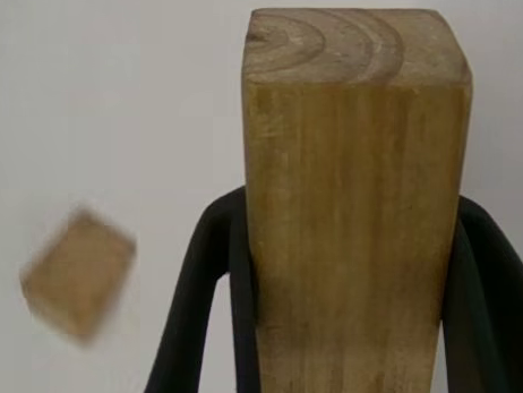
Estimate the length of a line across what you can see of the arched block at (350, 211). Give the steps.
Real size ≈ 2.9 cm
Edges: (247, 211), (456, 211)
Size in pixels = 456 − 247 = 209 px
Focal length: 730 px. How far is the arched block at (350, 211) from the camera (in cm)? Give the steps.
Distance from the camera = focal length × real size ÷ size in pixels = 730 × 2.9 ÷ 209 = 10.1 cm
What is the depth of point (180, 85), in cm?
24.2
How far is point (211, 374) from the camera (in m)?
0.266
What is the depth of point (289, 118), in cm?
9.5
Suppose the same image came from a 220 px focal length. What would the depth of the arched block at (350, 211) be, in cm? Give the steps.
Distance from the camera = focal length × real size ÷ size in pixels = 220 × 2.9 ÷ 209 = 3.1 cm
